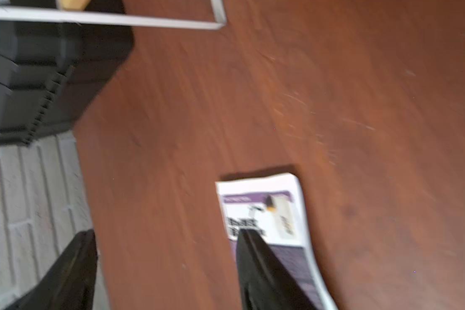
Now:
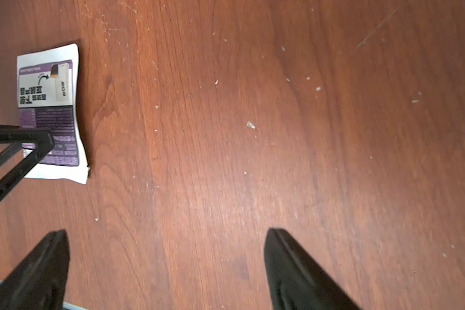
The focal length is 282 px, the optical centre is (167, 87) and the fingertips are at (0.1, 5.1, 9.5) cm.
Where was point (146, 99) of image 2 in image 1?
[424, 240]
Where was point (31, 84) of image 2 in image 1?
[241, 215]
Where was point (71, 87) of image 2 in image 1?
[297, 224]
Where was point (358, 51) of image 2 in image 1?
out of view
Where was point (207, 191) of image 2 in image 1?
out of view
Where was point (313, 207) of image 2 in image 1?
out of view
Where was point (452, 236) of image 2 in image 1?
out of view
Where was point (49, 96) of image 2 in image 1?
[270, 233]
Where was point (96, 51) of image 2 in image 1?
[318, 176]
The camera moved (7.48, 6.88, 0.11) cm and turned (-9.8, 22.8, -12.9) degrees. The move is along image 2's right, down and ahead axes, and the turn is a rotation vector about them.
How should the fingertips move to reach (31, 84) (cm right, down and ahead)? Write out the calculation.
In image 1: (241, 215)
Lens distortion: small, but non-square pixels can throw off triangulation
Depth ≈ 28.9 cm
Right of the camera = (x − centre x) × depth ÷ focal length = (31 − 167) × 28.9 ÷ 282 = -13.9 cm
Down from the camera = (y − centre y) × depth ÷ focal length = (84 − 87) × 28.9 ÷ 282 = -0.3 cm
From the fingertips = (right, down, depth) − fingertips = (-13.9, -0.3, 28.9) − (0.1, 5.1, 9.5) = (-14.0, -5.4, 19.4) cm
Is that point where the fingertips would close? no
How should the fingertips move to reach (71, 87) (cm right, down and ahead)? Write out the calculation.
In image 1: (297, 224)
Lens distortion: small, but non-square pixels can throw off triangulation
Depth ≈ 26.2 cm
Right of the camera = (x − centre x) × depth ÷ focal length = (71 − 167) × 26.2 ÷ 282 = -8.9 cm
Down from the camera = (y − centre y) × depth ÷ focal length = (87 − 87) × 26.2 ÷ 282 = 0.0 cm
From the fingertips = (right, down, depth) − fingertips = (-8.9, 0.0, 26.2) − (0.1, 5.1, 9.5) = (-9.0, -5.1, 16.7) cm
Is that point where the fingertips would close? no
